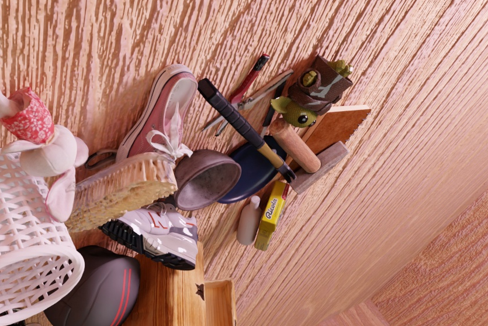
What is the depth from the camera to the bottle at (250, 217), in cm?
137.3
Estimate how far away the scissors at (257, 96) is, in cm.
96.4
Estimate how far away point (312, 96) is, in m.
0.96
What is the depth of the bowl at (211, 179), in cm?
104.8
